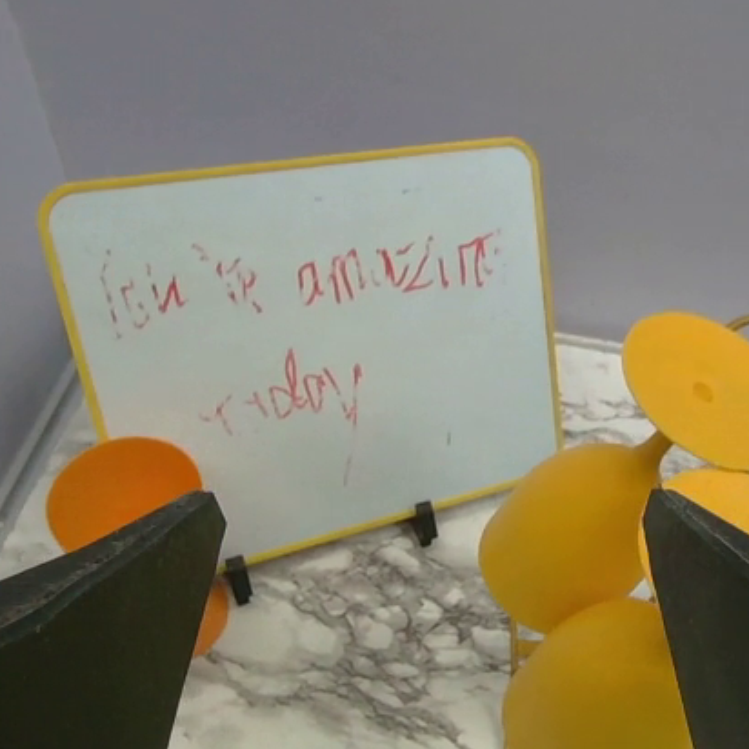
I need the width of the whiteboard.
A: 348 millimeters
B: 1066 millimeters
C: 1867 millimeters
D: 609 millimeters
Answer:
A
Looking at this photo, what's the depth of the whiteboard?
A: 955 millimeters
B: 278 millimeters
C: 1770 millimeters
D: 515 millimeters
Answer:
D
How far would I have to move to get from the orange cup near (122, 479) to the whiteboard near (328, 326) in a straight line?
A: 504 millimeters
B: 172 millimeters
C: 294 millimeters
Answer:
B
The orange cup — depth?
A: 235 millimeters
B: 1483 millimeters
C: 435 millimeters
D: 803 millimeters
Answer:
C
